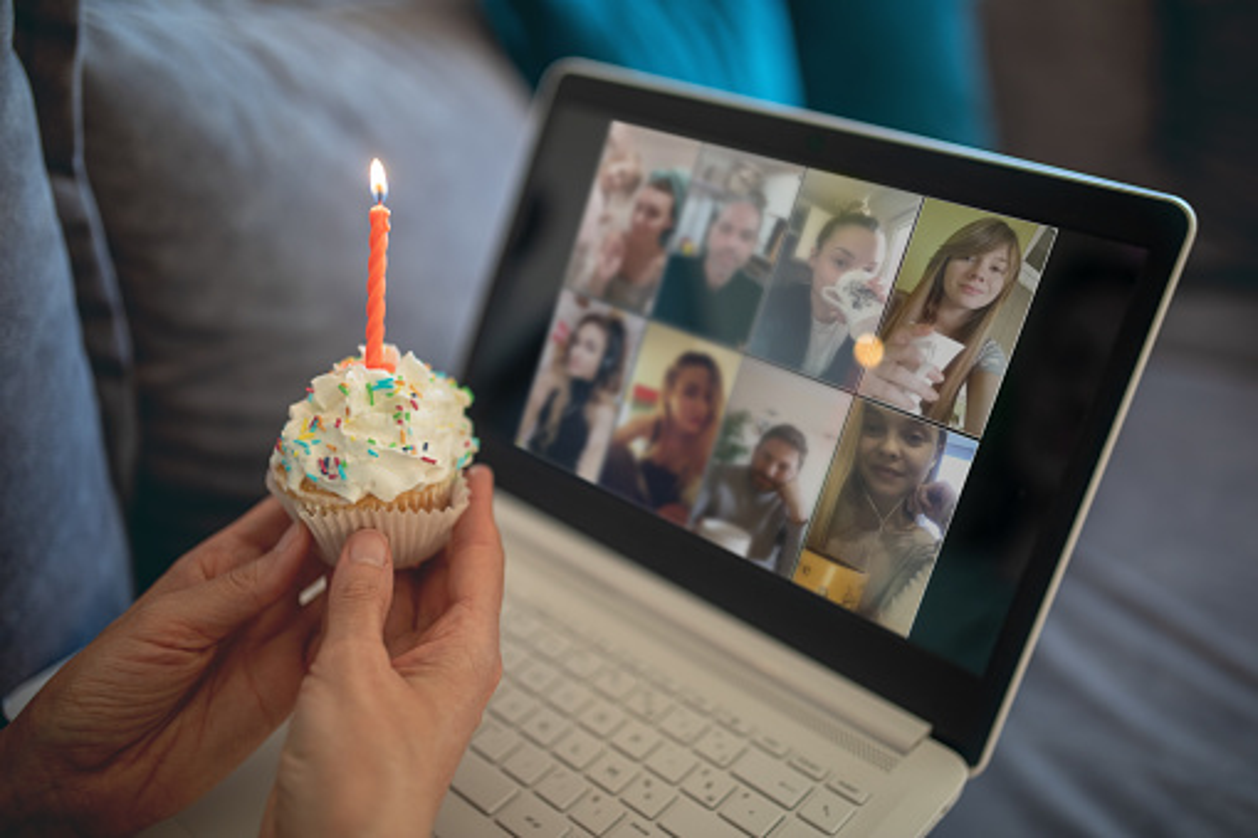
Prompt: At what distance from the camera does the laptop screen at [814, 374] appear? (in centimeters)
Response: 39.3 centimeters

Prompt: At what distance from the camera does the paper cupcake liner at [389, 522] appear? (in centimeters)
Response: 36.0 centimeters

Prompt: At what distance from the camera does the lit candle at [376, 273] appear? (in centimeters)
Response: 34.5 centimeters

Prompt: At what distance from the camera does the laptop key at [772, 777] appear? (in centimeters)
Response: 37.4 centimeters

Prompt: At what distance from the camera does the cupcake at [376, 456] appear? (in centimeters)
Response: 34.8 centimeters

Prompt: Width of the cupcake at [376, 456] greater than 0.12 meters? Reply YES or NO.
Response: NO

